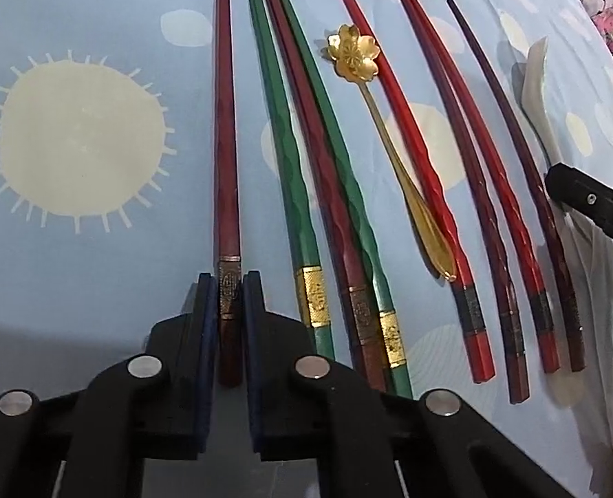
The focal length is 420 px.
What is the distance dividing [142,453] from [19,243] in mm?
80

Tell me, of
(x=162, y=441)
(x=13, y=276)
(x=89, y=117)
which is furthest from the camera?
(x=89, y=117)

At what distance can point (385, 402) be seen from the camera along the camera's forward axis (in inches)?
3.14

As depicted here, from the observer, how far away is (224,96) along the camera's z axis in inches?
5.88

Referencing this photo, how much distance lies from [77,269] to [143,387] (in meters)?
0.059

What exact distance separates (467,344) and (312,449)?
0.343 feet

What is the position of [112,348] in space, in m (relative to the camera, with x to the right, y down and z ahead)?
(-0.054, 0.030, 0.110)

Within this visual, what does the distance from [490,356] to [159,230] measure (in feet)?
0.436

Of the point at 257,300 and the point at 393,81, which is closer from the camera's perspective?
the point at 257,300

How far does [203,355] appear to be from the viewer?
85 mm

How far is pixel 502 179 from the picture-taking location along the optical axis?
0.191 metres

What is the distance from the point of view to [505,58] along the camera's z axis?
239 millimetres

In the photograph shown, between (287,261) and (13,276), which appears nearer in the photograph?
(13,276)

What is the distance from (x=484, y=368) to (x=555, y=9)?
38.4 cm

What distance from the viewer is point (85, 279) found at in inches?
4.41

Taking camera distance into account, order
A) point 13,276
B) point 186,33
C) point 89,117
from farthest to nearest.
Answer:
point 186,33 → point 89,117 → point 13,276

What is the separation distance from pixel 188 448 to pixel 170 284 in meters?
0.064

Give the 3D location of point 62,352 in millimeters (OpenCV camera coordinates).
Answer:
(-67, 32, 104)

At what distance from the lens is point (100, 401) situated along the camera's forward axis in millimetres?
65

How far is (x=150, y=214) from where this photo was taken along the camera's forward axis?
126mm

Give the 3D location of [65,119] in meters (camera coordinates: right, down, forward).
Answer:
(-0.082, -0.043, 0.122)

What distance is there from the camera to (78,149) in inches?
4.78

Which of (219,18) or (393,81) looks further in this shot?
(393,81)
